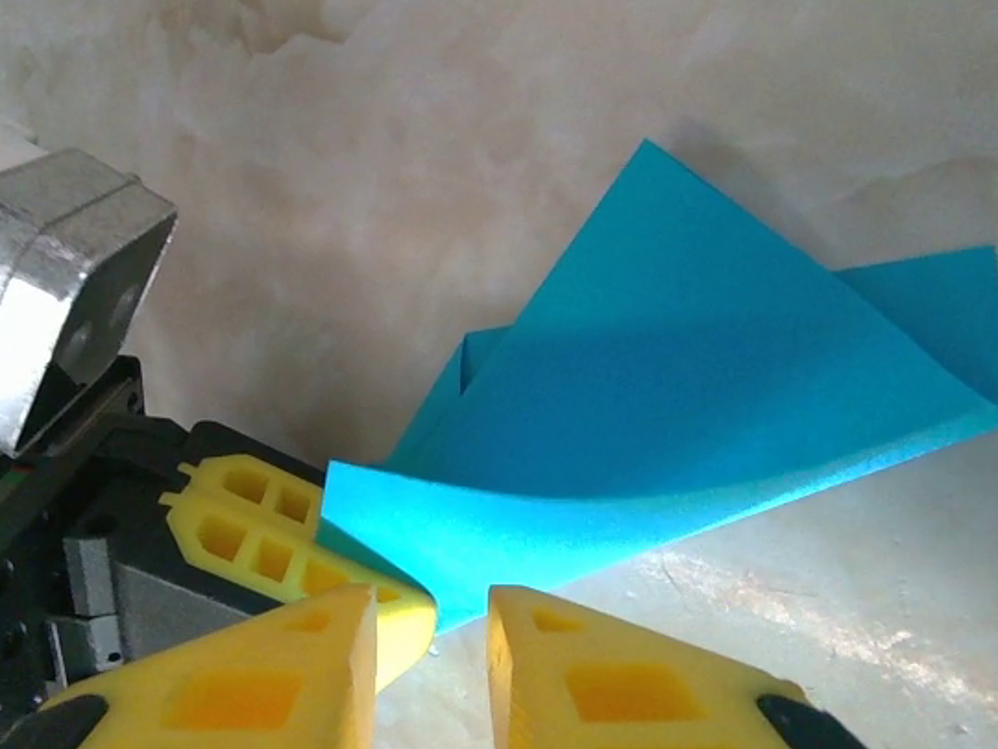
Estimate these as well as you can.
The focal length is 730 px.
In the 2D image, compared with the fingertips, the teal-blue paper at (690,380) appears higher.
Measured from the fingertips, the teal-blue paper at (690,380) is 6.1cm away.
